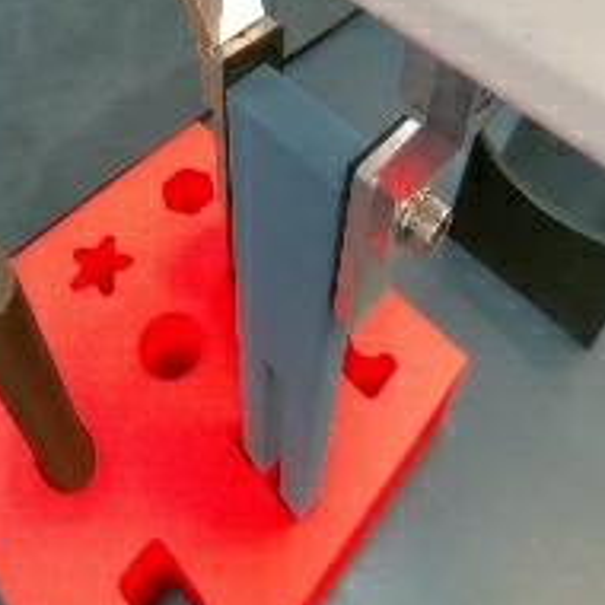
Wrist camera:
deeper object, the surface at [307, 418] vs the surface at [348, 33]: The surface at [348, 33]
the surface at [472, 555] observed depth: 0.281 m
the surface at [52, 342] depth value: 0.269 m
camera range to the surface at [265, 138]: 0.124 m
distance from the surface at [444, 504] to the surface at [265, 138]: 0.228 m
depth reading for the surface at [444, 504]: 0.294 m
